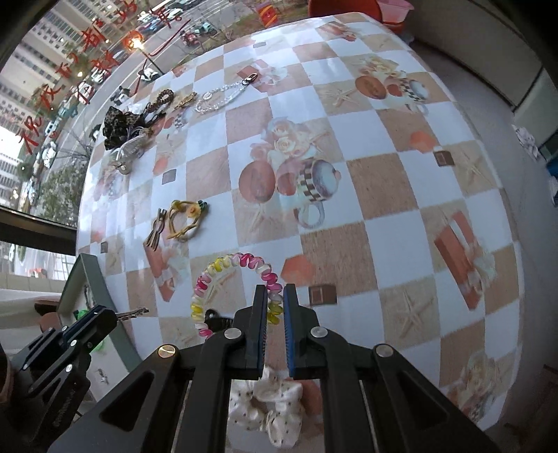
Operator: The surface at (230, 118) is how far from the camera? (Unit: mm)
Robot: Roughly 260 mm.
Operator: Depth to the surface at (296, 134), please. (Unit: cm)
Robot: The surface at (296, 134) sits about 23 cm away.
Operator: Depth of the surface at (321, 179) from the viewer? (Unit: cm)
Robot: Approximately 21 cm.
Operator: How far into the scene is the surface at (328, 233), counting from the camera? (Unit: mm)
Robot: That's 200 mm.
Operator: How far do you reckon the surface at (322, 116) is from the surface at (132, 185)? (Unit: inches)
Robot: It's about 12 in.
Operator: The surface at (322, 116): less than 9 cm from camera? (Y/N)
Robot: N
